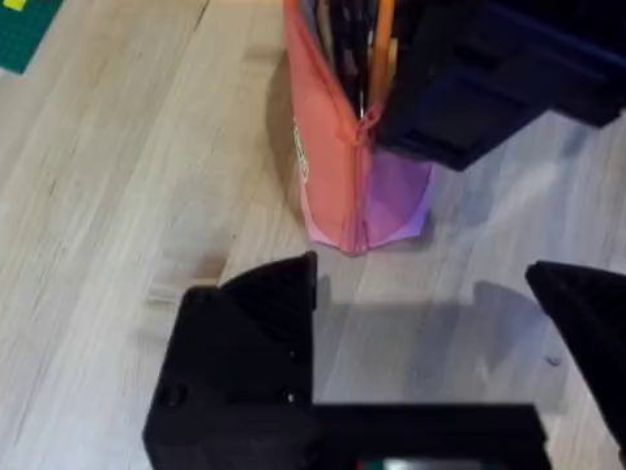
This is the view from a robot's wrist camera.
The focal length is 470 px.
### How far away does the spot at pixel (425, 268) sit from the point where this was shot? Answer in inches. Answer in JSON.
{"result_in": 12.4}

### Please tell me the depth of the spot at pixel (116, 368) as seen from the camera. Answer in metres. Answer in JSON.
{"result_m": 0.318}

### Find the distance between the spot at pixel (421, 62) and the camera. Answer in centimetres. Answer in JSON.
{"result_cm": 14.7}

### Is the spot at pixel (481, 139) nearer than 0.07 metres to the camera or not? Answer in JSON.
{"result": false}

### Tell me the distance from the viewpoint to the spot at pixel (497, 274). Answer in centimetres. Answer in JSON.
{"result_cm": 30.9}

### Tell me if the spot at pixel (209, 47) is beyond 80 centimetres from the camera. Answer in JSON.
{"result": false}

